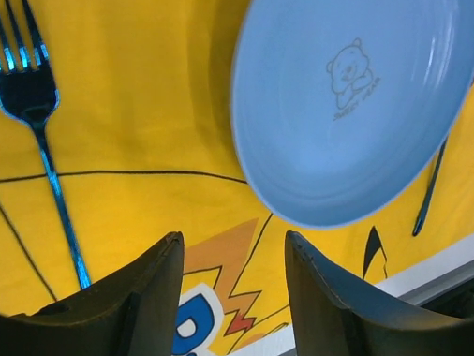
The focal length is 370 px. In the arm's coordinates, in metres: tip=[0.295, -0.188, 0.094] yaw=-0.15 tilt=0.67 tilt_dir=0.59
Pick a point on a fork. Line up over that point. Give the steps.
Fork: at (27, 93)
Spot straight below the gripper: (167, 180)
Gap right in the picture ≈ -0.060 m
Gap up in the picture ≈ 0.055 m
Picture right, in the arm's axes = (cos(yaw), sin(yaw)) = (cos(-0.15), sin(-0.15)) = (0.989, -0.149)
Picture up, in the arm's axes = (-sin(yaw), cos(yaw)) = (0.149, 0.989)
Move = gap right × picture right + gap up × picture up = -0.060 × (0.989, -0.149) + 0.055 × (0.149, 0.989) = (-0.051, 0.063) m
Target = tip + move = (0.295, -0.188) + (-0.051, 0.063) = (0.244, -0.125) m
Distance to move = √((-0.051)² + 0.063²) = 0.081 m
Lined up before moving (within 0.02 m)? 0.081 ≥ 0.02, so no
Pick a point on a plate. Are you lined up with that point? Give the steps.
Plate: at (358, 90)
Spot straight below the gripper: (167, 180)
Gap right in the picture ≈ 0.137 m
Gap up in the picture ≈ 0.039 m
Picture right, in the arm's axes = (cos(yaw), sin(yaw)) = (cos(-0.15), sin(-0.15)) = (0.989, -0.149)
Picture up, in the arm's axes = (-sin(yaw), cos(yaw)) = (0.149, 0.989)
Move = gap right × picture right + gap up × picture up = 0.137 × (0.989, -0.149) + 0.039 × (0.149, 0.989) = (0.141, 0.018) m
Target = tip + move = (0.295, -0.188) + (0.141, 0.018) = (0.436, -0.170) m
Distance to move = √(0.141² + 0.018²) = 0.142 m
Lined up (within 0.02 m)? 0.142 ≥ 0.02, so no
